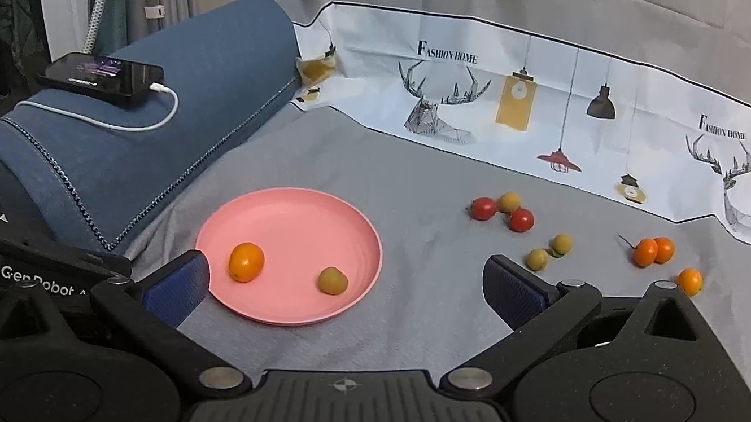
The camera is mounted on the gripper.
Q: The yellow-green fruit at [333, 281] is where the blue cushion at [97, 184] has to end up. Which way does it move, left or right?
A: right
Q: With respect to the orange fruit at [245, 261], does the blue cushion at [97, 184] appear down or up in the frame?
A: up
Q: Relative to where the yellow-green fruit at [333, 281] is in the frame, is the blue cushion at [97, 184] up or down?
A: up
